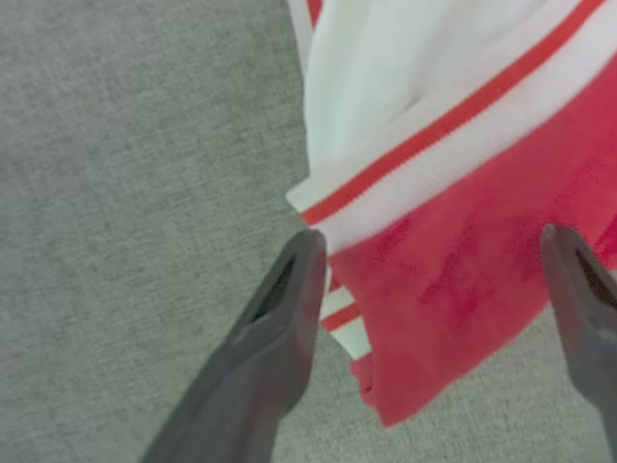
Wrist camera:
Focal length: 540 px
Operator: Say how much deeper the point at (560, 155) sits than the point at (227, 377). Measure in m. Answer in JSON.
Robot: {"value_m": 0.036}
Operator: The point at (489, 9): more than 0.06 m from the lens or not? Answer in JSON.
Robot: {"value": true}
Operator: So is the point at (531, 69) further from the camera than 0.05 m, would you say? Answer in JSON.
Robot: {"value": true}
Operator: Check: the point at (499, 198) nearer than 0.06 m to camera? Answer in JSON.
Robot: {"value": false}
